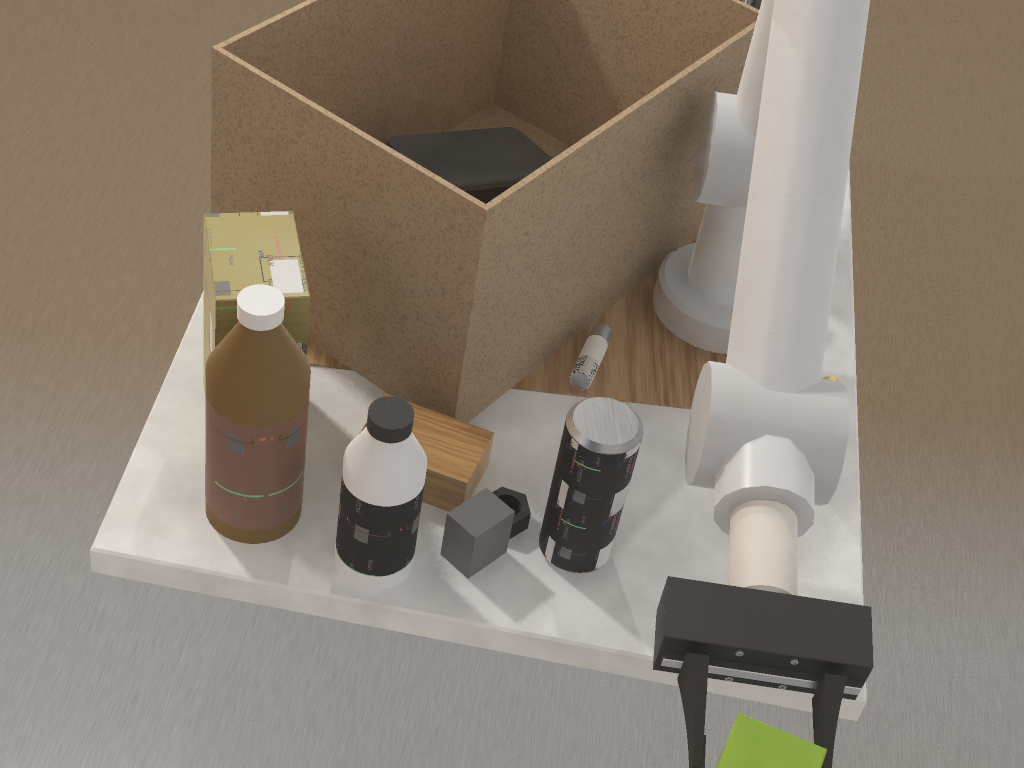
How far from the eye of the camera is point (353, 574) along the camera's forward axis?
110.7 cm

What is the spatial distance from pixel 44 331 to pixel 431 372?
1.53 m

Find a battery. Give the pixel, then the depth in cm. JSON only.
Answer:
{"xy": [591, 356], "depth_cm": 128.6}

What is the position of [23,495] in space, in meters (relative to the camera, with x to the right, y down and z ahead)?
(-0.710, 0.162, 2.318)

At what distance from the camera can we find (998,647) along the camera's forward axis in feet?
7.74

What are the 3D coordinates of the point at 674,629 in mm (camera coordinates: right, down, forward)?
(99, 150, 975)

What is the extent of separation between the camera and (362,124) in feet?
4.53

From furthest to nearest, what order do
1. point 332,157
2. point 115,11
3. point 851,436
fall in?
point 115,11
point 851,436
point 332,157

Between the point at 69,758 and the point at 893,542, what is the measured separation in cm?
126.5

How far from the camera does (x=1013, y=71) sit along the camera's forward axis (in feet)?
11.71

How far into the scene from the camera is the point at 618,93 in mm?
1449

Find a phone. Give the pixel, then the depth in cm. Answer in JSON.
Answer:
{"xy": [474, 156], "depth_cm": 135.7}

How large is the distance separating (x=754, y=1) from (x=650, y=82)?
0.30m

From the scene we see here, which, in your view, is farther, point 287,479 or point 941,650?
point 941,650

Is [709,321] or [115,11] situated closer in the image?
[709,321]

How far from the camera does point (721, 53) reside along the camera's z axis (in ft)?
4.16

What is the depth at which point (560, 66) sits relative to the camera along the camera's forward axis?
1.48 meters

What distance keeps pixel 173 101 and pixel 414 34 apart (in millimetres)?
1794

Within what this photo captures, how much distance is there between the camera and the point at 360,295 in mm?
1209
